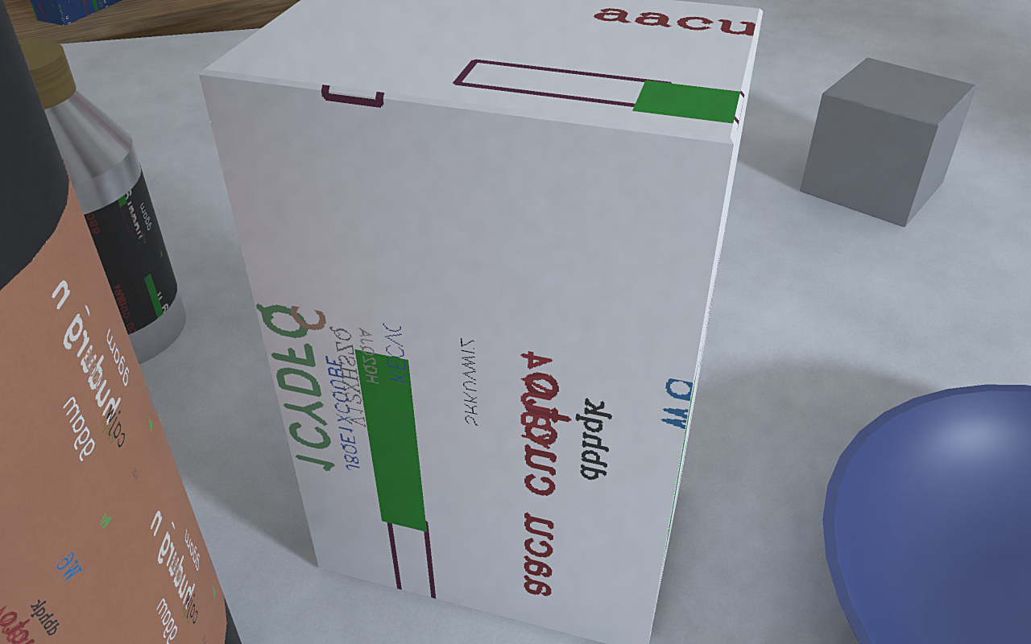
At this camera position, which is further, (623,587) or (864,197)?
(864,197)

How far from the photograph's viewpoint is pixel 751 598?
257mm

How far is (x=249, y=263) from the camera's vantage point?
0.633 ft

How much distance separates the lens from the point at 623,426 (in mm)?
190

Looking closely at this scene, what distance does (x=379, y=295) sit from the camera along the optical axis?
18.8 cm

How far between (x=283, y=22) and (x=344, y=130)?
0.04 m

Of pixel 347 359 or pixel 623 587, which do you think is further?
pixel 623 587

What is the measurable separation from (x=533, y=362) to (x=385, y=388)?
4.0 centimetres

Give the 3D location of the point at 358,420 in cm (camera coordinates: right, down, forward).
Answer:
(-3.9, 2.4, 21.6)

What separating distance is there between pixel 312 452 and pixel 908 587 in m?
0.17

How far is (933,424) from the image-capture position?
27.7 cm

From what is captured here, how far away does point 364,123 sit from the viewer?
16.2cm

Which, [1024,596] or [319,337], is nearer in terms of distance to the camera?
[319,337]

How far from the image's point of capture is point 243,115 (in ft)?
0.55

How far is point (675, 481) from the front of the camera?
0.20 metres

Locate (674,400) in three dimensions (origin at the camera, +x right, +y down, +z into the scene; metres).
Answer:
(0.033, 0.016, 0.182)

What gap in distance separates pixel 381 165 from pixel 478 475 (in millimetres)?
85
